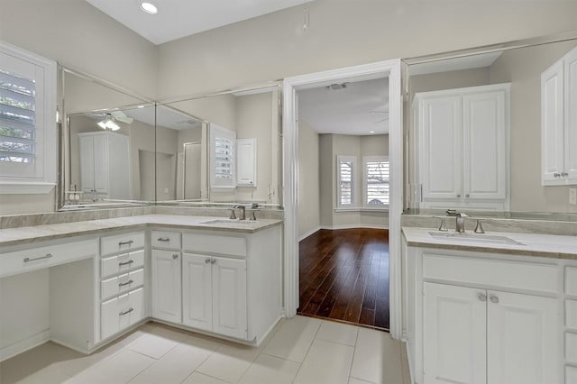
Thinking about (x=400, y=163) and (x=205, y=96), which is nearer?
(x=400, y=163)

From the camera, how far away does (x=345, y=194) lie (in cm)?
725

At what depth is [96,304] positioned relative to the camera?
172cm

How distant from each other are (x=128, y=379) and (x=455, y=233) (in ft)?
7.36

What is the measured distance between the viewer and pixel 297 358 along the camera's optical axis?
1714mm

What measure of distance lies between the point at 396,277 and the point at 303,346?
88cm

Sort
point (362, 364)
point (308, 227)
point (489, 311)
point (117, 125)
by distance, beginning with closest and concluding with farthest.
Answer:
point (489, 311)
point (362, 364)
point (117, 125)
point (308, 227)

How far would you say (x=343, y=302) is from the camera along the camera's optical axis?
2.55 metres

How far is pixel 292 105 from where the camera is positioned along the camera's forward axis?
226 cm

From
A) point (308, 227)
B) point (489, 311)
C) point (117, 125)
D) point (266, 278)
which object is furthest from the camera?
point (308, 227)

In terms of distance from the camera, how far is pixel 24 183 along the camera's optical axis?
177 cm

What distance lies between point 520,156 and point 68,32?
11.7ft

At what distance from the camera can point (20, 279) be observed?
175cm

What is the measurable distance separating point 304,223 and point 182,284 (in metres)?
4.12

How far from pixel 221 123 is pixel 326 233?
4.55 metres

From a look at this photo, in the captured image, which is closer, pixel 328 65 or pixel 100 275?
pixel 100 275

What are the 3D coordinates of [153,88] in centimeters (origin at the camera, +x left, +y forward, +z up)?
(155, 287, 119)

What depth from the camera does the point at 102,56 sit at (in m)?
2.34

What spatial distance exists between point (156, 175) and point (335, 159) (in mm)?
5173

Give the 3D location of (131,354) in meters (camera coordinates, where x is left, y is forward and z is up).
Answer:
(1.09, 1.73, -1.13)

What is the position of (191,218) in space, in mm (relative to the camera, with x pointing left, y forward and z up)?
(950, 2443, -261)

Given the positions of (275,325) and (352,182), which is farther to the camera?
(352,182)

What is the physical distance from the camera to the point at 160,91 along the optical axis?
2.88 metres
